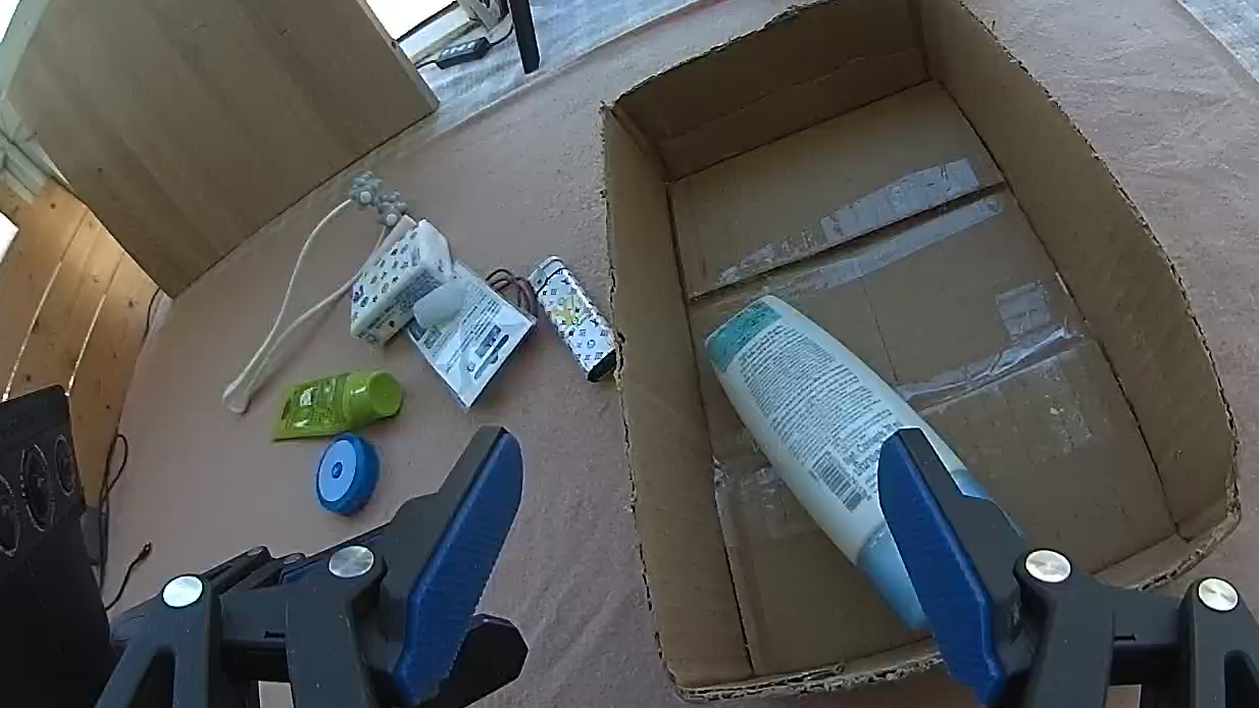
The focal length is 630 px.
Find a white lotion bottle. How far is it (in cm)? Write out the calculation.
Pixel: (797, 382)
Endpoints: (798, 499), (907, 403)
Size in pixels = sqrt((907 - 798)^2 + (499 - 403)^2) = 145 px
Actual size ≈ 4.7 cm
Distance = focal length * actual size / size in pixels = 630 * 4.7 / 145 = 20.4 cm
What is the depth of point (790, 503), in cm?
21.9
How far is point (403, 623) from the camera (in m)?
0.065
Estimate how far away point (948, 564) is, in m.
0.078
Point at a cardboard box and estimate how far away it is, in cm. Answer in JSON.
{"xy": [1164, 300], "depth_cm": 15.0}
